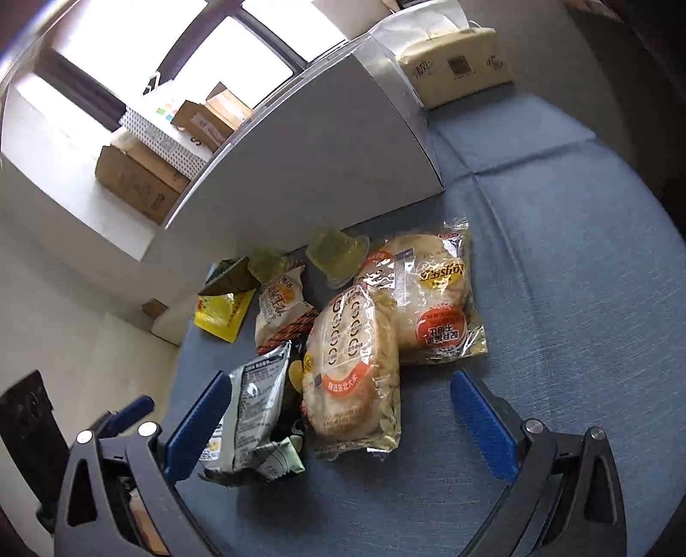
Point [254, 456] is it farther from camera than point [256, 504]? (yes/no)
no
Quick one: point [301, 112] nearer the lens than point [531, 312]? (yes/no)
no
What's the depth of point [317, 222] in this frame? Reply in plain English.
The z-distance from the camera to point [317, 222] is 227 millimetres.
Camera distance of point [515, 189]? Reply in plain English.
Along the camera's viewing axis, point [515, 189] is 134 millimetres out.
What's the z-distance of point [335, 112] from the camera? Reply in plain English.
Point [335, 112] sits 134 millimetres from the camera.
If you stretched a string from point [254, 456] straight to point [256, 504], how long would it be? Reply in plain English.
Going straight from point [254, 456] to point [256, 504] covers 73 millimetres.
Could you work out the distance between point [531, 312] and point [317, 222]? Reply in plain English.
Between point [531, 312] and point [317, 222], the distance is 182 millimetres.
